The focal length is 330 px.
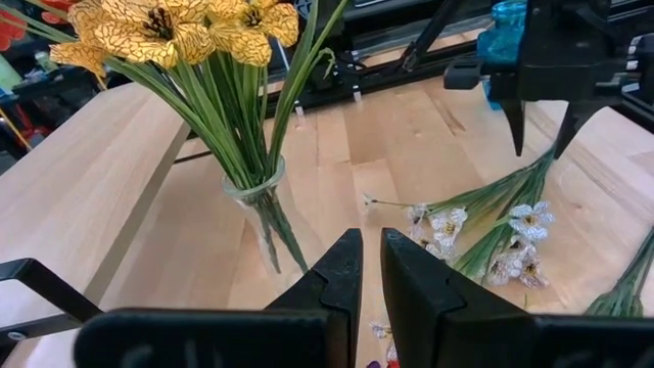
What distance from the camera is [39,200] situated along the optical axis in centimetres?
26.6

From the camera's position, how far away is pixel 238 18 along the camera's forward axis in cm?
13.4

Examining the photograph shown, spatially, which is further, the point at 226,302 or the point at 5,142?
the point at 5,142

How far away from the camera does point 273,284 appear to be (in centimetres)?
33.1

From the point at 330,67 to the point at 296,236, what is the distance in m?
0.420

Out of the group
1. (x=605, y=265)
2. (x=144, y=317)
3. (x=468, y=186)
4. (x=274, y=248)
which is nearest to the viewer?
(x=144, y=317)

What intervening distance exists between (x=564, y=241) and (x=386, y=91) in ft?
1.267

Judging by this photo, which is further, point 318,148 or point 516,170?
point 318,148

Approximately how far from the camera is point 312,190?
0.430 meters

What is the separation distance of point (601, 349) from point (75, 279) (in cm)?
22.8

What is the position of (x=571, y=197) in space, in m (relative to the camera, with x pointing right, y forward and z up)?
(0.238, 0.323, -0.010)

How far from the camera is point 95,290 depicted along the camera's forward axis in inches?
6.95

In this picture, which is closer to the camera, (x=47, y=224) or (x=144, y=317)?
(x=144, y=317)

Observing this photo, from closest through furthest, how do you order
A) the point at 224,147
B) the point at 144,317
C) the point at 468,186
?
the point at 144,317 < the point at 224,147 < the point at 468,186

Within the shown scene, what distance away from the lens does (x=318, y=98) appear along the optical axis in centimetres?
59.5

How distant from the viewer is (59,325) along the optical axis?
165mm

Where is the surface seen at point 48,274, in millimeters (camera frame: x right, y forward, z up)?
(-131, 152, -41)

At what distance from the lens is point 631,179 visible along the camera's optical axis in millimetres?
321

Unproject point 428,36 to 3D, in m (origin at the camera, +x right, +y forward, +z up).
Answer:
(0.163, 0.543, 0.249)

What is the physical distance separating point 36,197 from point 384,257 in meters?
0.316

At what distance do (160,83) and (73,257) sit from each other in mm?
131

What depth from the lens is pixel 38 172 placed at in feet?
1.015

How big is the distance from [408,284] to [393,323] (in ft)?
0.064
